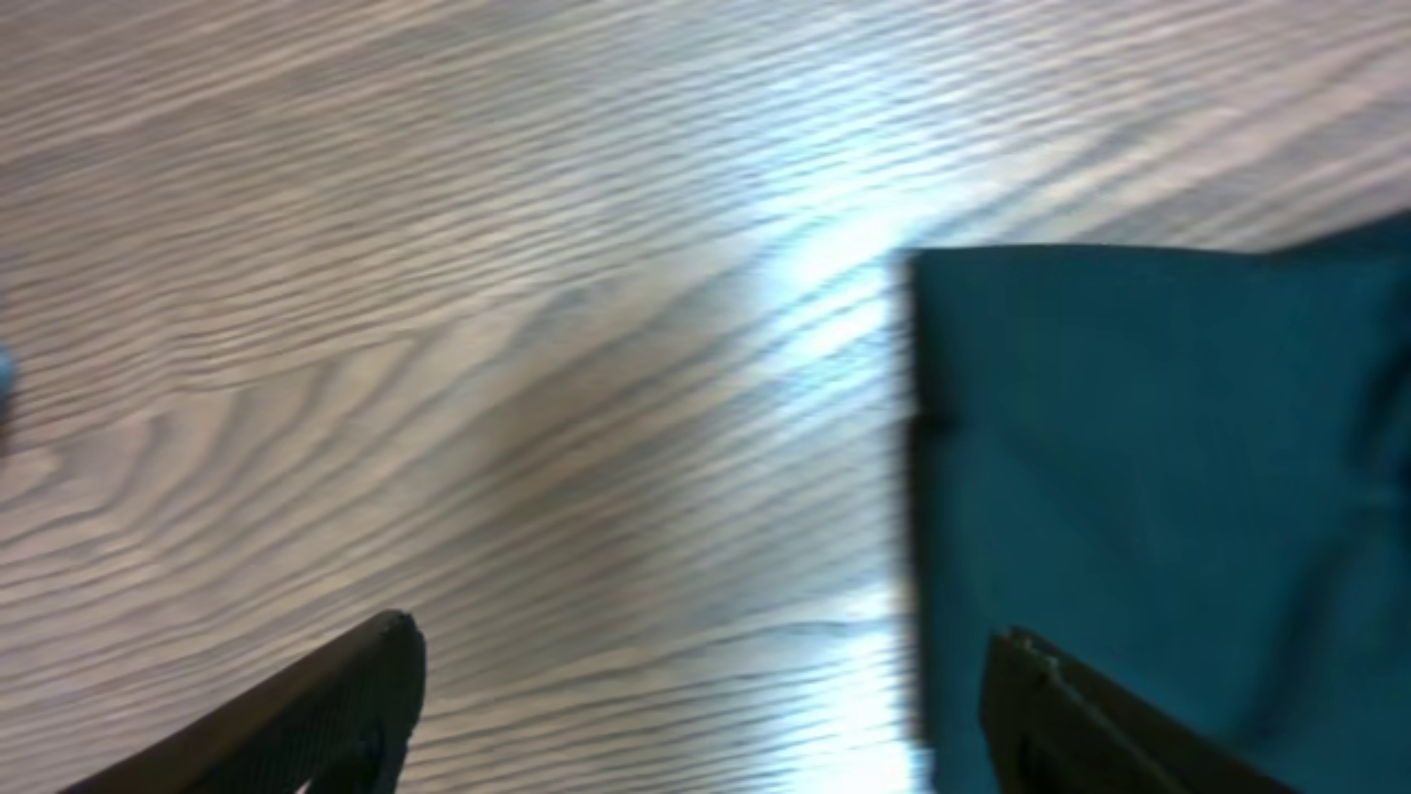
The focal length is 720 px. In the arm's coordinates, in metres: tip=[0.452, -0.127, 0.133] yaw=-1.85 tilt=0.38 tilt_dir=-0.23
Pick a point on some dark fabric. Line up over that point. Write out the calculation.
Dark fabric: pixel (1162, 426)
Where the gripper would land: (713, 470)
Error right in the image: about 0.143 m
Error up in the image: about 0.016 m
Image right, in the arm's axes = (cos(yaw), sin(yaw)) = (cos(-1.85), sin(-1.85)) = (-0.276, -0.961)
Image up, in the arm's axes = (-sin(yaw), cos(yaw)) = (0.961, -0.276)
Move = error right * image right + error up * image up = 0.143 * (-0.276, -0.961) + 0.016 * (0.961, -0.276) = (-0.024, -0.142) m
New position = tip + move = (0.452, -0.127) + (-0.024, -0.142) = (0.428, -0.269) m
Length of the move = sqrt((-0.024)^2 + (-0.142)^2) = 0.144 m
Lined up already (within 0.02 m)? 0.144 >= 0.02, so no
